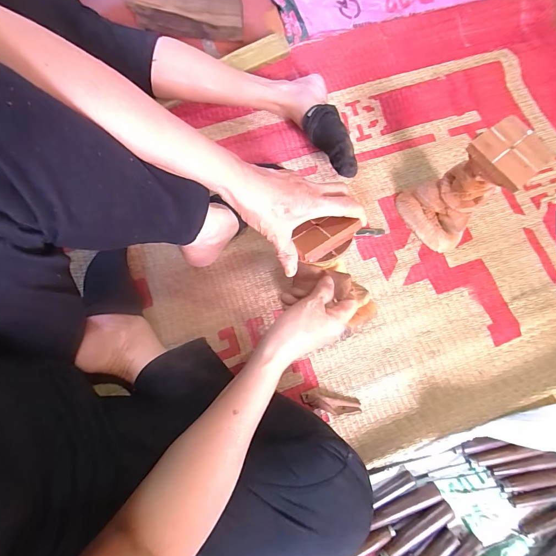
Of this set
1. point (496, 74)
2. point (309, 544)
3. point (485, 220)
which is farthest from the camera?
point (496, 74)

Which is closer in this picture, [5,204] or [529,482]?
[5,204]

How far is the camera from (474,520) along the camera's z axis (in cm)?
42.9

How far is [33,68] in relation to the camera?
233mm

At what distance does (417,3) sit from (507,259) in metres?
0.53

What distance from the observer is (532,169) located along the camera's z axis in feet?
1.29

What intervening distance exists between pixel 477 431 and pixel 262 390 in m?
0.31

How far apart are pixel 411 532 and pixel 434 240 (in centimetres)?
41.2

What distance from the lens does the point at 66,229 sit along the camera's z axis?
230mm

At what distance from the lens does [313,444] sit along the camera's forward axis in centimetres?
36.0

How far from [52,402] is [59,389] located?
1.12 inches

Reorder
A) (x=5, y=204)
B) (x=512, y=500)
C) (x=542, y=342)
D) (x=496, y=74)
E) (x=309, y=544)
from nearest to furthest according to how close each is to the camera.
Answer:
(x=5, y=204), (x=309, y=544), (x=512, y=500), (x=542, y=342), (x=496, y=74)

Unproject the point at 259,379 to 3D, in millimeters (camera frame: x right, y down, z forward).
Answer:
(-18, 102, 333)

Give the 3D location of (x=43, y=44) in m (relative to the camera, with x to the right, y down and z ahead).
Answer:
(-0.168, -0.167, 0.243)

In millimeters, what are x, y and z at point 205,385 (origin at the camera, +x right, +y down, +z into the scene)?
(-90, 135, 413)

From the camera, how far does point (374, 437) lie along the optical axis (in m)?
0.46

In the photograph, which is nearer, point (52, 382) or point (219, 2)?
point (52, 382)

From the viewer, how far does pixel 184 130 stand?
0.951 feet

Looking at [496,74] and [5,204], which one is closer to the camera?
[5,204]

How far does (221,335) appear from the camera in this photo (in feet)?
1.65

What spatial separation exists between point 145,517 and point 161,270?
13.25 inches

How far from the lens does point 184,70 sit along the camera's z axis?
53.8cm

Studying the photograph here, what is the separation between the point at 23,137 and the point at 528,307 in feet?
2.06
